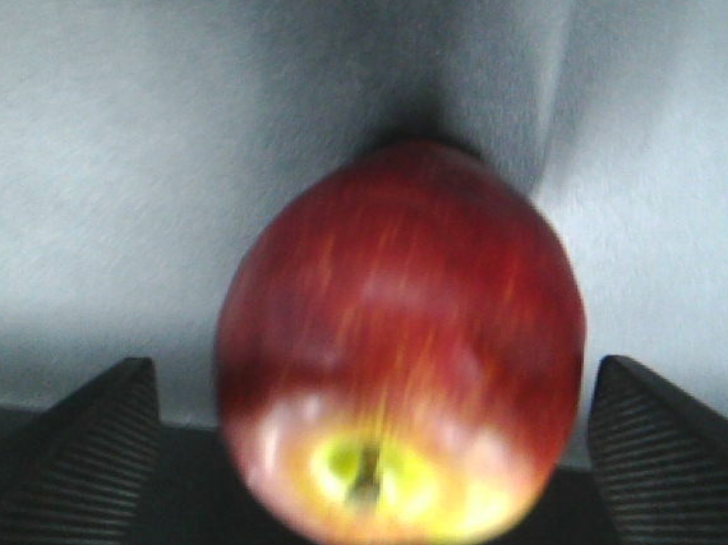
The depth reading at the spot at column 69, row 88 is 17 cm.
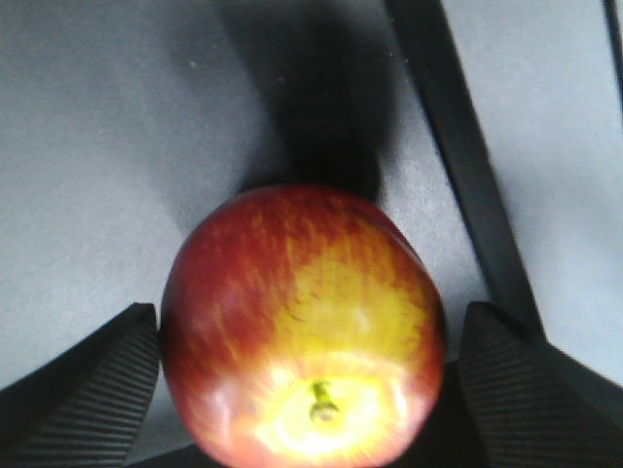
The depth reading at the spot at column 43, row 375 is 8 cm.
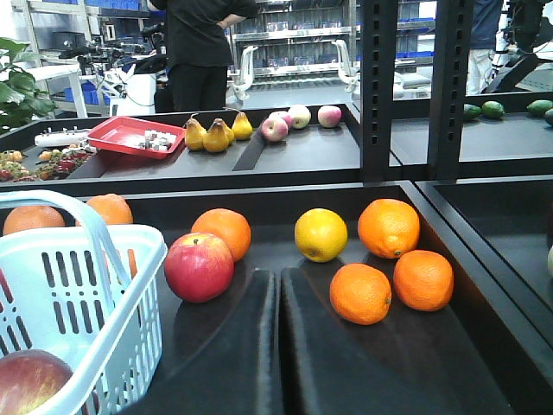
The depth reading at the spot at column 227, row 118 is 149 cm.
